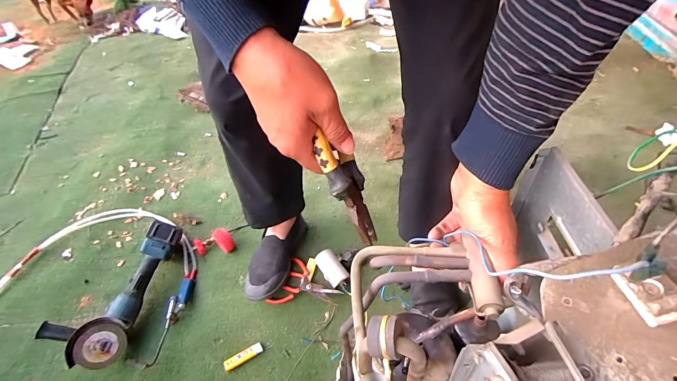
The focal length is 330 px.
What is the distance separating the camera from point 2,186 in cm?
127.3

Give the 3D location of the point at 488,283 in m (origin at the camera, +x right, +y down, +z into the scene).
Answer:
(0.150, 0.093, 0.322)

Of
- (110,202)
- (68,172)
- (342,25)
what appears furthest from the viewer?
(342,25)

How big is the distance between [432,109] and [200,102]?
1.361 meters

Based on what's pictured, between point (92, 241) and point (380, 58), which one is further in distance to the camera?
point (380, 58)

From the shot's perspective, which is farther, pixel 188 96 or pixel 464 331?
pixel 188 96

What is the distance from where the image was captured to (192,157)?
1283mm

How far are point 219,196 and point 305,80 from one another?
35.77 inches

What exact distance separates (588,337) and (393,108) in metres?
1.268

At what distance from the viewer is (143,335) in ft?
2.534

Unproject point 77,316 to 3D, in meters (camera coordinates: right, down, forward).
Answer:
(-0.653, 0.316, 0.834)

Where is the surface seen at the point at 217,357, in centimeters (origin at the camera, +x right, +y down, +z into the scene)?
(-26.6, 36.8, 72.4)

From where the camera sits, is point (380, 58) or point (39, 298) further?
point (380, 58)

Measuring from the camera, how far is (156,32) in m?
2.204

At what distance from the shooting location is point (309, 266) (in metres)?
0.846

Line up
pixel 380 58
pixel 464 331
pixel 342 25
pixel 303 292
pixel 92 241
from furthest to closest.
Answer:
pixel 342 25 > pixel 380 58 > pixel 92 241 > pixel 303 292 > pixel 464 331

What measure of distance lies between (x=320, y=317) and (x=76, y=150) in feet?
4.190

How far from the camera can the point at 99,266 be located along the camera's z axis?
3.093 feet

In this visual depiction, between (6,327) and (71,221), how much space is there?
34.4 centimetres

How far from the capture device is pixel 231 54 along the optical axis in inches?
11.09

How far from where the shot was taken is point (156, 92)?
5.424 ft

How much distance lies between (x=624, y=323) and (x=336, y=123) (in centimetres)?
26.5

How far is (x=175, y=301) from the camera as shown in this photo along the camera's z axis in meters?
0.807
